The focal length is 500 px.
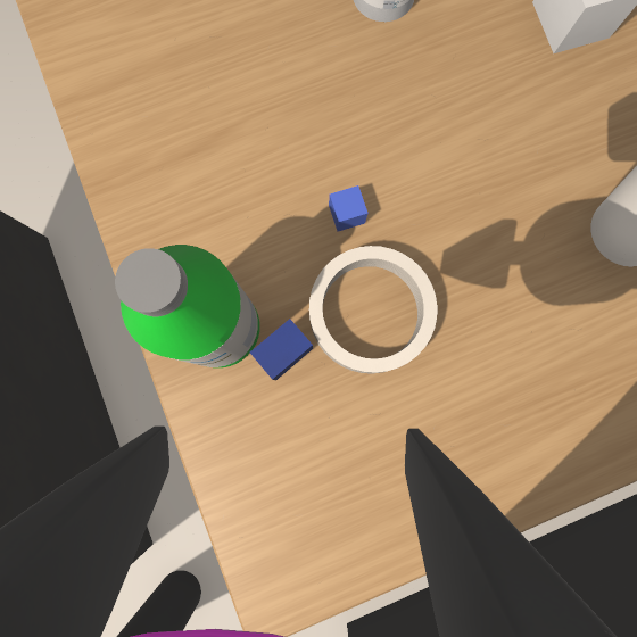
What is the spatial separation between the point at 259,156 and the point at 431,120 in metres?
0.148

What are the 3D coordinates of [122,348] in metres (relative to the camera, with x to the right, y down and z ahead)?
(-0.445, 0.068, 1.126)

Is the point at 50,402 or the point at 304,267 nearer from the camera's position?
the point at 304,267

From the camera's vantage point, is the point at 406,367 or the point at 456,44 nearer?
the point at 406,367

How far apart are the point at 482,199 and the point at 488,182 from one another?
16 millimetres

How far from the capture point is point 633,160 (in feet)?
1.359

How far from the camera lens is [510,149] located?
0.415 m

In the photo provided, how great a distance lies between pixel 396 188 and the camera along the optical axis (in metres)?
0.410

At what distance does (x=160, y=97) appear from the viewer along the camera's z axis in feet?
1.383

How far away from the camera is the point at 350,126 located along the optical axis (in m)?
0.418

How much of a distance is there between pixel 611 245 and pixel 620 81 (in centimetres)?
15.7

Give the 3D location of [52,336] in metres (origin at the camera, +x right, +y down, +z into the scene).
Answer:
(-0.532, 0.035, 0.995)

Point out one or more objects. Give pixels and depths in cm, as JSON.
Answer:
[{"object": "cube", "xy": [347, 208], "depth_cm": 38.3}, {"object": "block", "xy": [282, 349], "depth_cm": 35.6}, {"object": "bottle", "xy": [187, 306], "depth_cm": 24.7}]

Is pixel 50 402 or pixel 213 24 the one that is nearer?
pixel 213 24

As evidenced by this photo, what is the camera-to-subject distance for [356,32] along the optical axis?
431 millimetres

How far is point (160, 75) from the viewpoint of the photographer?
424 mm

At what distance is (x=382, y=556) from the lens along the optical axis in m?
0.368

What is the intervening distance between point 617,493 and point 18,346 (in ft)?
4.057
